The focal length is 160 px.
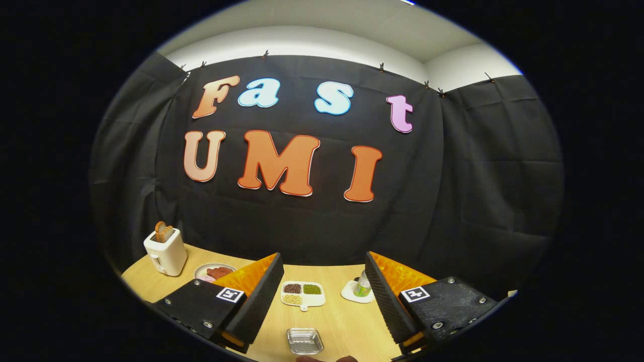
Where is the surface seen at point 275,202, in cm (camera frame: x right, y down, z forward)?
(-23.6, 8.1, 74.0)

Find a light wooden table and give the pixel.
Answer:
(347, 322)

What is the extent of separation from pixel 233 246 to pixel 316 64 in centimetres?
121.8

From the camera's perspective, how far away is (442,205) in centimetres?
76.7

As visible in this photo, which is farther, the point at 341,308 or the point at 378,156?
the point at 378,156

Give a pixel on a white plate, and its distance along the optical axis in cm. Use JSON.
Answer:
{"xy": [200, 271], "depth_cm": 41.3}

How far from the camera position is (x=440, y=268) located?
660mm

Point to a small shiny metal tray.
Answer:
(305, 341)

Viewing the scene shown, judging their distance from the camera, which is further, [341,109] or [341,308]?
[341,109]

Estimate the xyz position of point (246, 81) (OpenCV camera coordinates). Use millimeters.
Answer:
(-422, -639, 613)

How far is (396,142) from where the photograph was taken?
753 millimetres

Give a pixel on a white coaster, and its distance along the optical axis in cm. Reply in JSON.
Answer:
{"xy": [351, 294], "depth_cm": 46.9}

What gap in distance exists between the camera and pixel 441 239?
0.722 m

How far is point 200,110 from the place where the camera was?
1.977 ft

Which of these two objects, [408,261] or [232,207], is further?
[408,261]

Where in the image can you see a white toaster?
(166, 251)

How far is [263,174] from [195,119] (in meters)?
0.573

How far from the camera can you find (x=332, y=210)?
2.536 ft

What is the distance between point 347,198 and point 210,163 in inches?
28.39

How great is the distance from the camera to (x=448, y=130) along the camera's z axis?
0.730m

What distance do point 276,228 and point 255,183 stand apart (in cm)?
26.9

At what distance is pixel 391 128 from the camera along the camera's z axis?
0.741 meters
